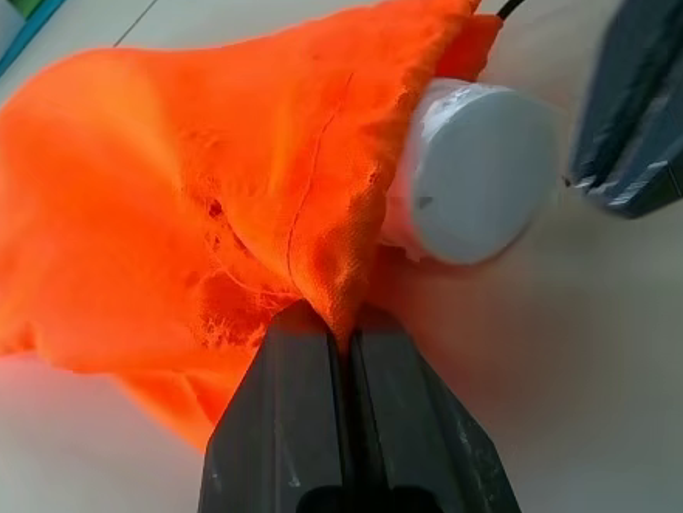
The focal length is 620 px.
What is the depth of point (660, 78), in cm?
7.3
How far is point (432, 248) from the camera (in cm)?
11.2
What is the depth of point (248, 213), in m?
0.107
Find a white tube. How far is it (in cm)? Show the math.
Position in the image: (477, 175)
Endpoints: (468, 264), (492, 86)
Apparent size = √((492 - 468)² + (264 - 86)²) = 180 px
True size ≈ 3.2 cm
Distance from the camera = focal length · true size / apparent size = 620 · 3.2 / 180 = 11.0 cm
